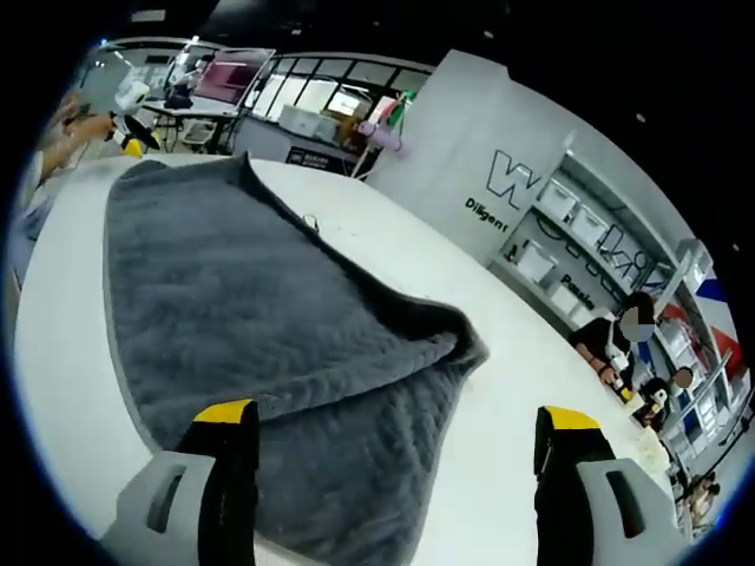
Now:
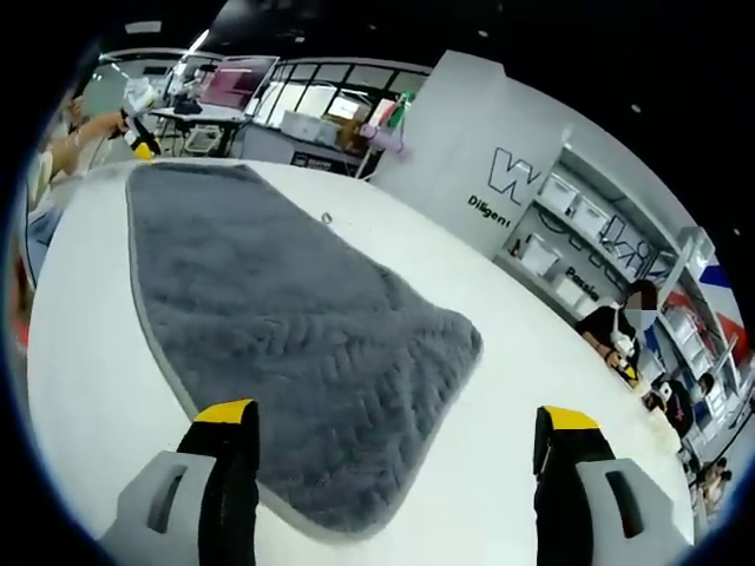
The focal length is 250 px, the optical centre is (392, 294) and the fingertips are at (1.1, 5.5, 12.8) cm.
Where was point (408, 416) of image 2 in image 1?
[412, 455]
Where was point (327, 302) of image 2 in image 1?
[315, 325]
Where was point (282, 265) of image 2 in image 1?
[270, 282]
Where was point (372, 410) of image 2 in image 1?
[378, 453]
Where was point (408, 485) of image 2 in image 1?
[421, 524]
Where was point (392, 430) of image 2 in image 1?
[400, 473]
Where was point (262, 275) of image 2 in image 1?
[245, 294]
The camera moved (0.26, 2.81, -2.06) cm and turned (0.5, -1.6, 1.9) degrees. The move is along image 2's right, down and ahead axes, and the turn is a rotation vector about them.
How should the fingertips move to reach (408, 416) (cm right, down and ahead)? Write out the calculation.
In image 1: (412, 455)
Lens distortion: too large to triangulate
Depth: about 19.2 cm
Right of the camera: about 1.3 cm
Down from the camera: about 10.3 cm
Offset = (right, down, depth) - fingertips = (1.3, 10.3, 19.2) - (1.1, 5.5, 12.8) = (0.2, 4.8, 6.4) cm
Is that point where the fingertips would close? no
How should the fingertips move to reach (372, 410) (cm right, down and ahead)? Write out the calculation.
In image 1: (378, 453)
Lens distortion: too large to triangulate
Depth: about 18.3 cm
Right of the camera: about -1.6 cm
Down from the camera: about 9.3 cm
Offset = (right, down, depth) - fingertips = (-1.6, 9.3, 18.3) - (1.1, 5.5, 12.8) = (-2.7, 3.8, 5.5) cm
Is that point where the fingertips would close? no
